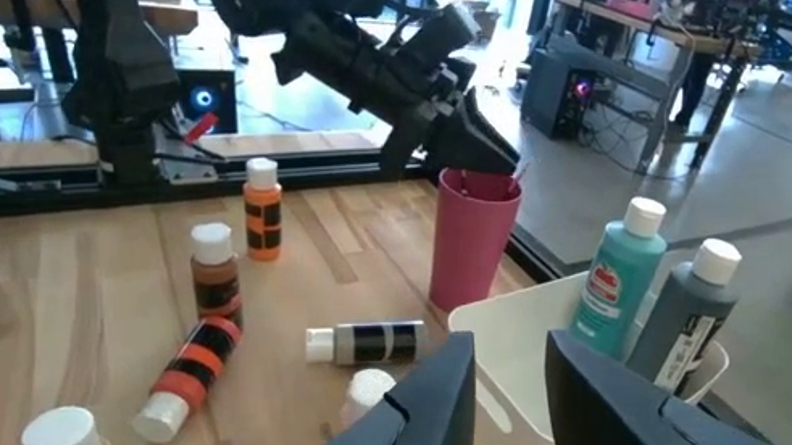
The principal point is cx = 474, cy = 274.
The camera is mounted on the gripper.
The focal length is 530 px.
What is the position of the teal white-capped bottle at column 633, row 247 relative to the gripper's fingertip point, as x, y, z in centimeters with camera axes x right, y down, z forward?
(11.4, -3.4, 29.4)
